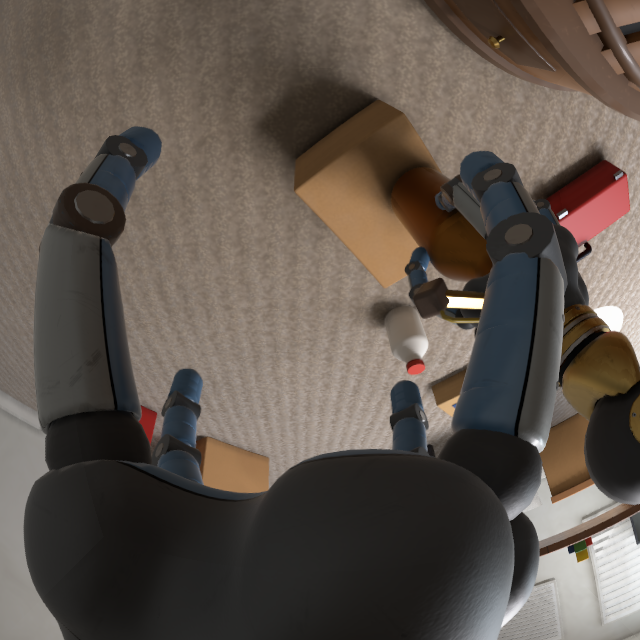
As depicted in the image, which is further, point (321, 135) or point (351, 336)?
point (351, 336)

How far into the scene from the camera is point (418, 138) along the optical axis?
391 mm

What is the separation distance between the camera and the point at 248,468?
4.841ft

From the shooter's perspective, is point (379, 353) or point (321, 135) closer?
point (321, 135)

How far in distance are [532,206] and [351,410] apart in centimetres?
124.8

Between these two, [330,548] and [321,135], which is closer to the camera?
[330,548]

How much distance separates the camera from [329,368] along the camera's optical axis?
1.04 m

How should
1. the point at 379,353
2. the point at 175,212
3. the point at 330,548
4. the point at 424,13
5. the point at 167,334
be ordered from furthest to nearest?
1. the point at 379,353
2. the point at 167,334
3. the point at 175,212
4. the point at 424,13
5. the point at 330,548

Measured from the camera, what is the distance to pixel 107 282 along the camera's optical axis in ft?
0.20

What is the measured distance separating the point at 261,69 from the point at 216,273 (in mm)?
471

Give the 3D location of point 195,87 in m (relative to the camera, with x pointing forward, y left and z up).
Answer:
(0.434, 0.221, 0.413)

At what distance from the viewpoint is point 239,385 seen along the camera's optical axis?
1091 millimetres

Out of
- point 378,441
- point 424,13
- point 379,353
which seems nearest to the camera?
point 424,13

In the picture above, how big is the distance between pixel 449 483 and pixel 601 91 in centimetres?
48.7

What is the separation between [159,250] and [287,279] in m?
0.32

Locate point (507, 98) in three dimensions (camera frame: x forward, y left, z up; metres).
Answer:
(0.450, -0.371, 0.438)

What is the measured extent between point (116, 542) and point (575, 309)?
25.2cm

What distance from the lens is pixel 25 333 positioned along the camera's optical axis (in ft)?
2.77

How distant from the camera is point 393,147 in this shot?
401 millimetres

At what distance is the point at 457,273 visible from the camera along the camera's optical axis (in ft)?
1.06

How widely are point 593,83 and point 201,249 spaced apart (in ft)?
2.56

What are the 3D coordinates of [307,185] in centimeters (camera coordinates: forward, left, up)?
(44.1, 1.8, 19.7)

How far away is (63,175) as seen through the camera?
1.643 ft
